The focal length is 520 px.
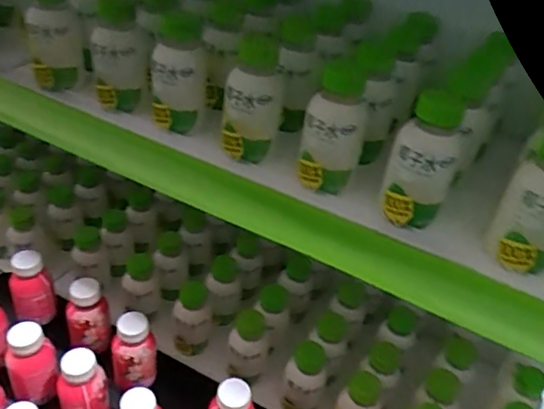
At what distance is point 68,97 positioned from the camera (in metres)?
0.65

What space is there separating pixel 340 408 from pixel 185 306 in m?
0.28

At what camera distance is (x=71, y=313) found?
2.418 feet

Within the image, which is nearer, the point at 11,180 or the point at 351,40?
the point at 351,40

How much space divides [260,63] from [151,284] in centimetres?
42.4

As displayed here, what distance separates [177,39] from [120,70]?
0.302 ft

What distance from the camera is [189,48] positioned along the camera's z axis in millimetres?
575

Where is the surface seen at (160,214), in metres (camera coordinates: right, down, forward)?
(-0.216, 0.020, 1.008)

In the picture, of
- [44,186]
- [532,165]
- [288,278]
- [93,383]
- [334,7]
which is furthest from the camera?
[44,186]

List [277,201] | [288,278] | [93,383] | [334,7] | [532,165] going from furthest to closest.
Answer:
[288,278] → [334,7] → [93,383] → [277,201] → [532,165]

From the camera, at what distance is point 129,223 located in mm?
961

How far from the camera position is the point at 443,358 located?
76.4 cm

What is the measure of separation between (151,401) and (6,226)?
18.41 inches

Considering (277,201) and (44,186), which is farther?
(44,186)

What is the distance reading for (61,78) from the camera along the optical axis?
2.171 ft

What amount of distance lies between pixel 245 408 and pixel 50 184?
62.9 cm

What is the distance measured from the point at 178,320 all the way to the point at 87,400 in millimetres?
187

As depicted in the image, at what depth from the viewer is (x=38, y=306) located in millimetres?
790

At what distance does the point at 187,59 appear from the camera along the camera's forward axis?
22.42 inches

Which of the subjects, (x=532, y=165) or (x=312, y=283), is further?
(x=312, y=283)

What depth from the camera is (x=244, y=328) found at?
75.2cm

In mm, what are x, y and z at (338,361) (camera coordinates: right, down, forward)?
(102, 241, 793)

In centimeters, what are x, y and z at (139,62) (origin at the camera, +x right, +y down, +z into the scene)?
(-15.4, -16.6, 60.5)
